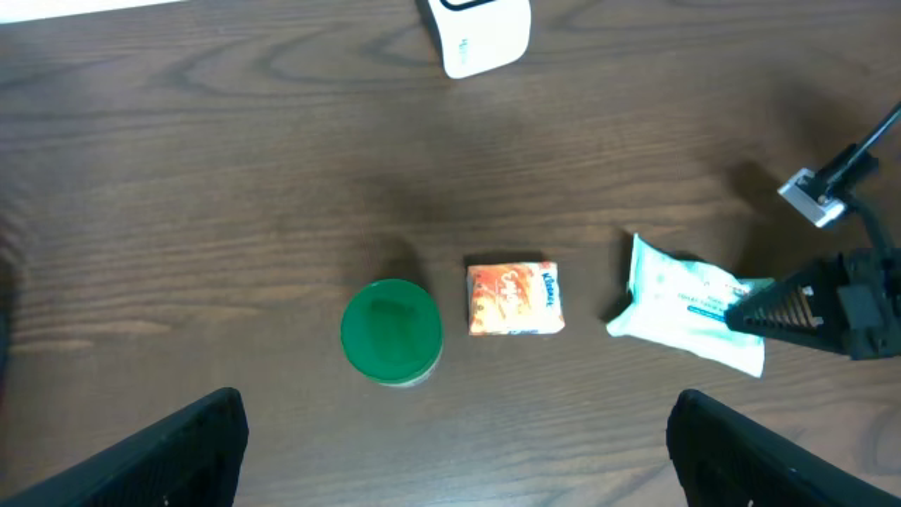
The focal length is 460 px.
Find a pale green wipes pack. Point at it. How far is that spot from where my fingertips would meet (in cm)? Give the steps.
Where the fingertips would meet: pixel (449, 415), depth ≈ 9.5 cm
Pale green wipes pack: pixel (683, 290), depth ≈ 36.3 cm
Ahead = object depth - fingertip depth = 36.3 - 9.5 = 26.8 cm
Right of the fingertips ≈ 18.3 cm
Down from the fingertips ≈ -0.4 cm
Distance = √(ahead² + right² + down²) = √(26.8² + 18.3² + (-0.4)²) = 32.5 cm
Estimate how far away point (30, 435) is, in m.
0.338
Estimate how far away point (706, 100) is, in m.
0.451
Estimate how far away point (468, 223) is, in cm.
40.2
